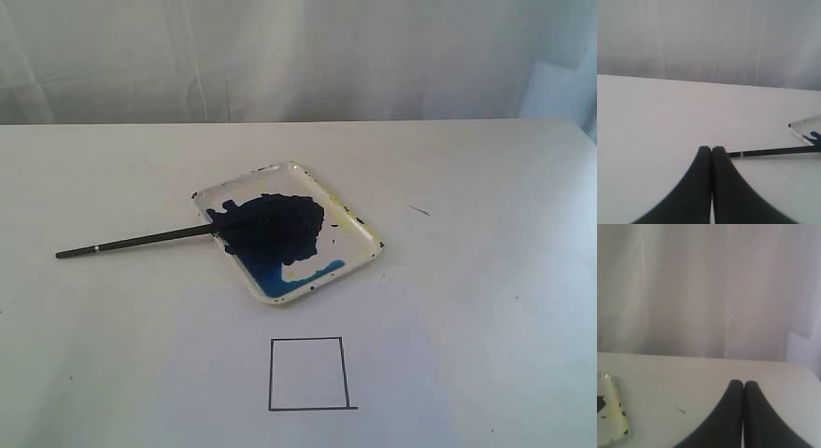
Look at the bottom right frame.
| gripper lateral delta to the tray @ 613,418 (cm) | left by 24.2 |
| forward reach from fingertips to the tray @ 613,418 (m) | 0.277 |
